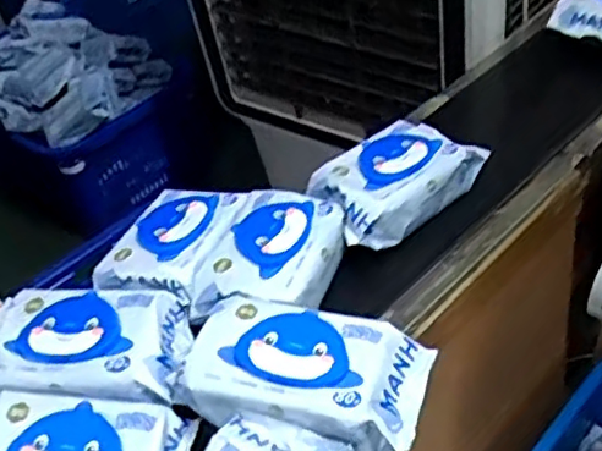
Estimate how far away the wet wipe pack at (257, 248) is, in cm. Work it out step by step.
Edges: (200, 263), (340, 262)
Real size ≈ 14.2 cm
Size in the image = sqrt((340 - 200)^2 + (263 - 262)^2) = 140 px
Focal length ≈ 740 px
Depth = focal length * real size / size in the image = 740 * 14.2 / 140 = 75.1 cm
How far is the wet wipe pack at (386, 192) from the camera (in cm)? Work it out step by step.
Edges: (346, 245), (478, 146)
Real size ≈ 19.0 cm
Size in the image = sqrt((478 - 346)^2 + (245 - 146)^2) = 165 px
Depth = focal length * real size / size in the image = 740 * 19.0 / 165 = 85.2 cm
